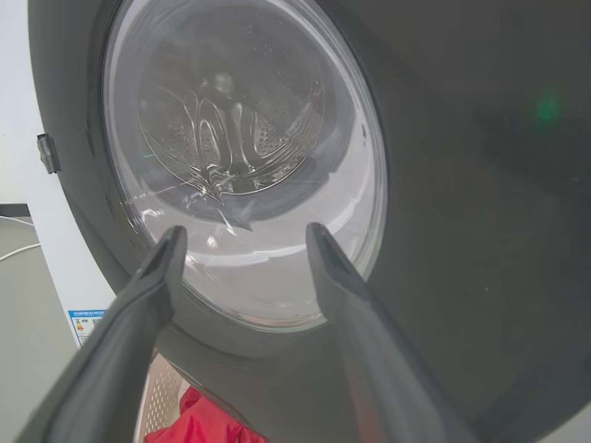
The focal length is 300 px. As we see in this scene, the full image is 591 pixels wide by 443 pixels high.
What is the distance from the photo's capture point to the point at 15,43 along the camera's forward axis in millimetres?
282

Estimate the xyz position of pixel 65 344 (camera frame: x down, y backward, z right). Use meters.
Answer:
(0.264, -0.585, -0.486)

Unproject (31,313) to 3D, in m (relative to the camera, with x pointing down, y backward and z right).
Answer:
(0.218, -0.631, -0.617)

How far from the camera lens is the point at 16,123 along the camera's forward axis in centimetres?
32.1

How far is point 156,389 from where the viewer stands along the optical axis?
445 millimetres

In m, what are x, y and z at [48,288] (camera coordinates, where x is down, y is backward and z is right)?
(0.174, -0.703, -0.633)

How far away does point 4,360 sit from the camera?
20.89 inches

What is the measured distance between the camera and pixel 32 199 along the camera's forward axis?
375 mm

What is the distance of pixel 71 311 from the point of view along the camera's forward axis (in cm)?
49.3

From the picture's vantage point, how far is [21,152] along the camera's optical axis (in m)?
0.34

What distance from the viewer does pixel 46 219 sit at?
395mm

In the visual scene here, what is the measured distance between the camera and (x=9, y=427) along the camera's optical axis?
441 mm
